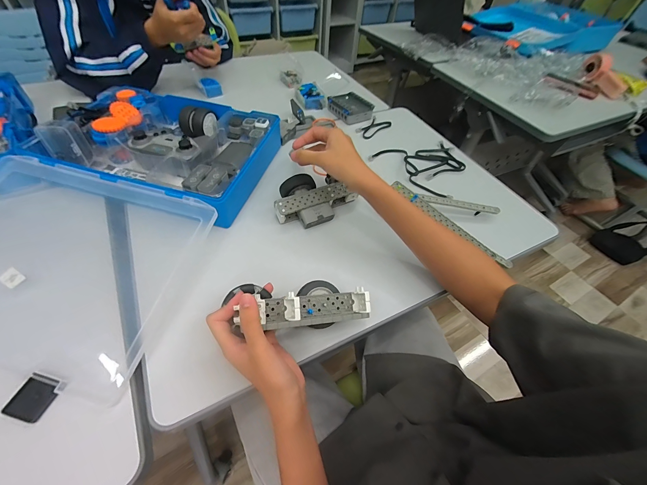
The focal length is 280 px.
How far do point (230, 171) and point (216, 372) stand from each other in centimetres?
31.9

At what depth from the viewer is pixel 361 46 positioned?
2.211 meters

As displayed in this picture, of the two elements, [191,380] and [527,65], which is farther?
[527,65]

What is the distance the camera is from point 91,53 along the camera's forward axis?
654 mm

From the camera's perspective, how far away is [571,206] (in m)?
1.370

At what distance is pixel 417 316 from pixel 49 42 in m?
1.024

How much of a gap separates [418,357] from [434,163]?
0.405 m

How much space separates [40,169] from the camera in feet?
1.419

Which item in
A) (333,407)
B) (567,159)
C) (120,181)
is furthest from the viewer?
(567,159)

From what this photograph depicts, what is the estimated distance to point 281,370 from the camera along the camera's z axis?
27.7 centimetres

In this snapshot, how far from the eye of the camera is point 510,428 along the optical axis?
1.023ft

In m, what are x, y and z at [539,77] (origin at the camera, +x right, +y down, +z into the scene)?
(0.662, -0.508, 0.858)

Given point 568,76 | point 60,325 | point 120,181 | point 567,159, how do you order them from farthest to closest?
1. point 567,159
2. point 568,76
3. point 120,181
4. point 60,325

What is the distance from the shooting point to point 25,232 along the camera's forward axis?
397 mm

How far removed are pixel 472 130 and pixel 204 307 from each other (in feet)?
3.332

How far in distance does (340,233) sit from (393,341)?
9.14 inches

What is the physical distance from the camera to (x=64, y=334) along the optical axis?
13.09 inches

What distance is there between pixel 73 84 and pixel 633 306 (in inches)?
76.42

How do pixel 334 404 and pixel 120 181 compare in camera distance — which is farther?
pixel 334 404

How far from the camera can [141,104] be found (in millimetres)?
564

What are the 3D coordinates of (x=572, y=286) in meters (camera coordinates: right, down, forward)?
(1.031, 0.181, 1.157)

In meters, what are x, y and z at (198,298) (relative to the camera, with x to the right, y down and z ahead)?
(-0.178, 0.079, 0.396)
